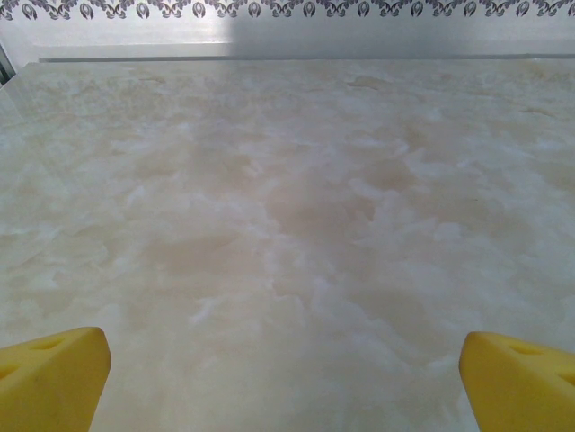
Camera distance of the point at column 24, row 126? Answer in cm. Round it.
~30 centimetres

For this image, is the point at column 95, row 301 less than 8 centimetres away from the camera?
no

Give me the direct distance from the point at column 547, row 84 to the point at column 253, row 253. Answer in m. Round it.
~0.36 metres

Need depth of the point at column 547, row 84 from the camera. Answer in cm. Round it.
~36 centimetres

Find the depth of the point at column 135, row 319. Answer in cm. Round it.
~18 centimetres

